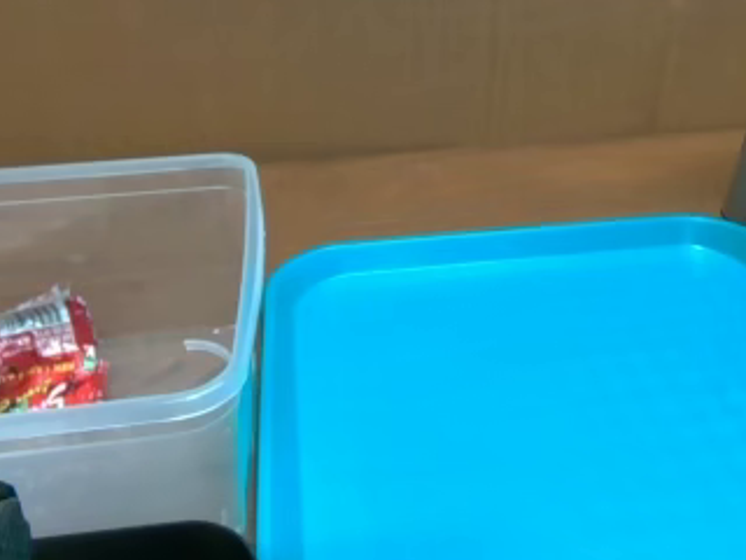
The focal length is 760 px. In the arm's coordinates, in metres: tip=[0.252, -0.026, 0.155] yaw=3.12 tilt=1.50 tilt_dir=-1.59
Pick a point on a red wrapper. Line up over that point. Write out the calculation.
Red wrapper: pixel (36, 339)
Spot straight below the gripper: below the image
Error right in the image ≈ -0.169 m
Error up in the image ≈ 0.219 m
Image right, in the arm's axes = (cos(yaw), sin(yaw)) = (cos(3.12), sin(3.12)) = (-1.000, 0.022)
Image up, in the arm's axes = (-sin(yaw), cos(yaw)) = (-0.022, -1.000)
Move = error right × image right + error up × image up = -0.169 × (-1.000, 0.022) + 0.219 × (-0.022, -1.000) = (0.164, -0.223) m
Goal = tip + move = (0.252, -0.026) + (0.164, -0.223) = (0.416, -0.249) m
Length of the move = √(0.164² + (-0.223)²) = 0.277 m
Lined up to begin with (within 0.02 m)? 0.277 ≥ 0.02, so no
